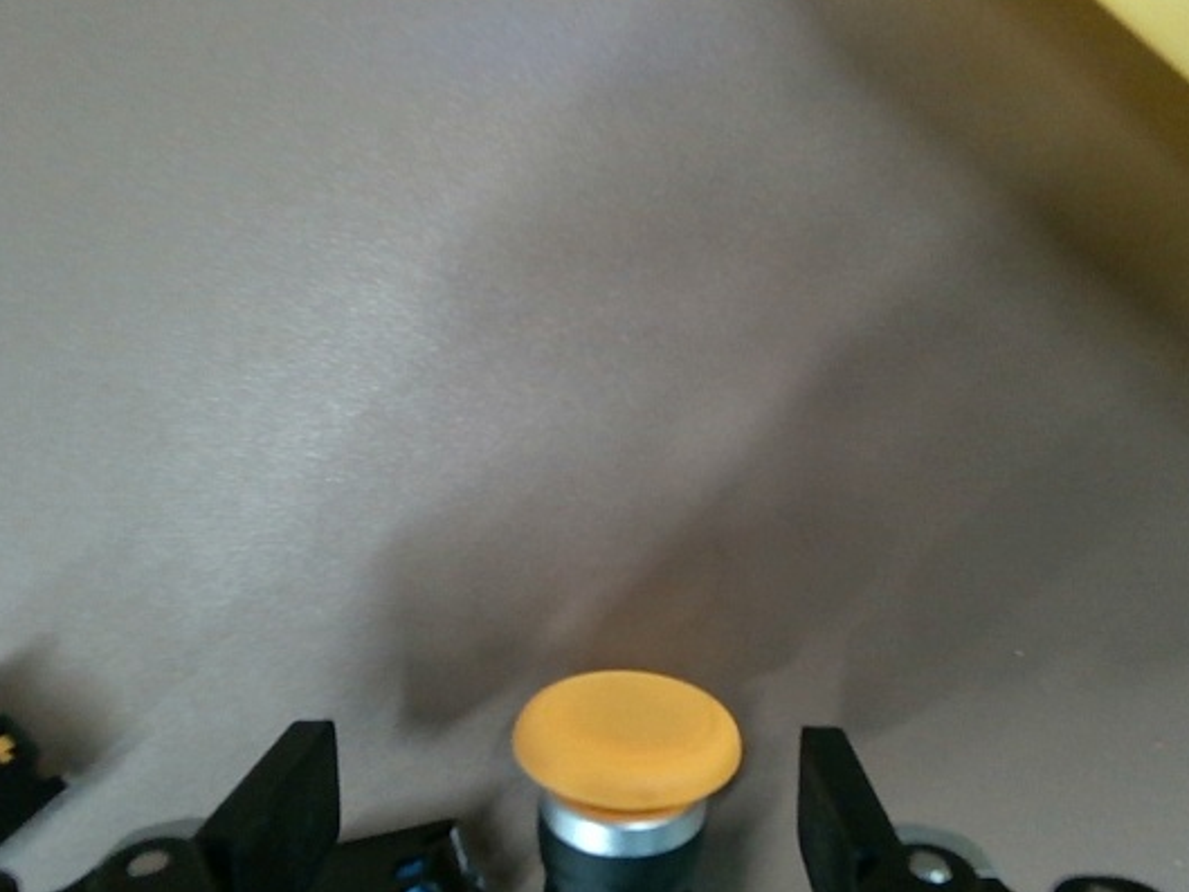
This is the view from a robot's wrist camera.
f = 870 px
The orange-yellow cap at (x=632, y=742): how wide? Use a full sentence.
=> The physical width of the orange-yellow cap at (x=632, y=742) comes out to 3.8cm.
Need depth of the orange-yellow cap at (x=632, y=742) from the camera. Use a full sentence.
=> Seen from the camera, the orange-yellow cap at (x=632, y=742) lies at a depth of 14.4cm.
